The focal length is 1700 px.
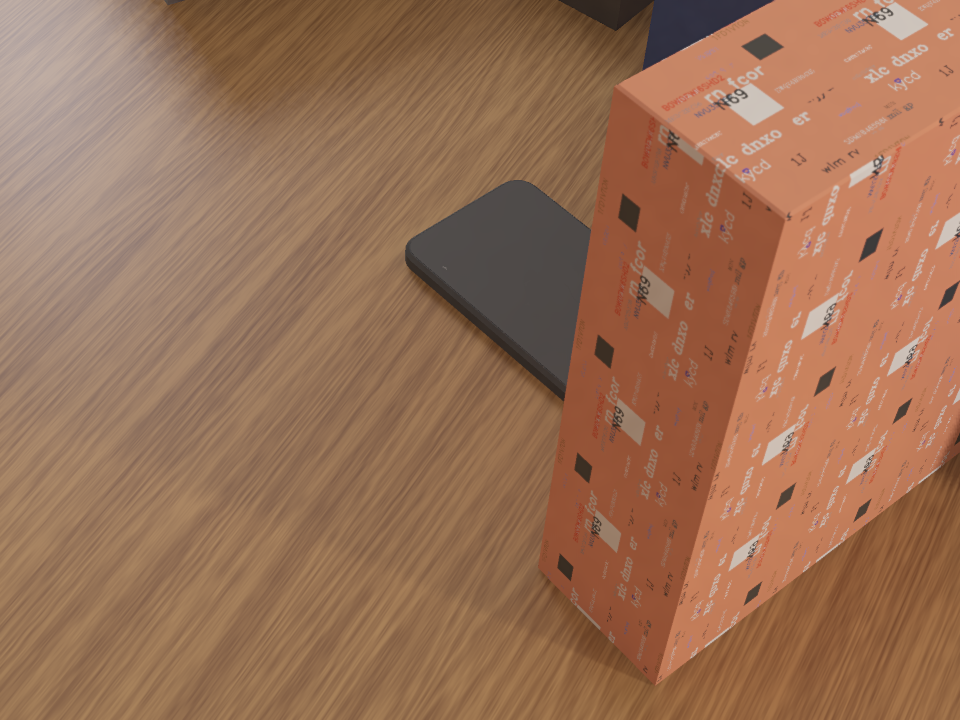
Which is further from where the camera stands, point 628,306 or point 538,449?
point 538,449

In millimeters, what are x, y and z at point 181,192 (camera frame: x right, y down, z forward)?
(-124, -70, 705)

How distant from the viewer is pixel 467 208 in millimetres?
698

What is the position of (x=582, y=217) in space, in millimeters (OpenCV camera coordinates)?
(43, -60, 711)

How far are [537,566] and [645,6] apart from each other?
32.2cm

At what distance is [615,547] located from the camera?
1.781 ft

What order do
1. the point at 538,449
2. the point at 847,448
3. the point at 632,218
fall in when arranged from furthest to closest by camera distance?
the point at 538,449 → the point at 847,448 → the point at 632,218

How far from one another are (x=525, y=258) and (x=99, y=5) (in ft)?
0.820

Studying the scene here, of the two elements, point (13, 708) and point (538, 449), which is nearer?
point (13, 708)

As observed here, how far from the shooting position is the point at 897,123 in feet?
1.392

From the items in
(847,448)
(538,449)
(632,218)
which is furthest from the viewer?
(538,449)

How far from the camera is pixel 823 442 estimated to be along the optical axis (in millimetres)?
524

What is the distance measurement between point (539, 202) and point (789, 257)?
29.4cm

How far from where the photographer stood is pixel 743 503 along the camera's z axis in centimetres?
51.0

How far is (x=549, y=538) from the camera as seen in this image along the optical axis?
57.7 cm

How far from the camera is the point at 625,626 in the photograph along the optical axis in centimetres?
56.3

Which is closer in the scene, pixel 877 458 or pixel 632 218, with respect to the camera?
pixel 632 218

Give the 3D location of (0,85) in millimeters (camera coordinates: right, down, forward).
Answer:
(-210, -120, 741)

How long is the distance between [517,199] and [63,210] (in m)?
0.186

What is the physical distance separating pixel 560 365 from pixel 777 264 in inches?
9.35

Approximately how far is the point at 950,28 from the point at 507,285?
25.5 centimetres

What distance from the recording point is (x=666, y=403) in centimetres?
47.9

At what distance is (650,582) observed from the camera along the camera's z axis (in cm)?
53.6
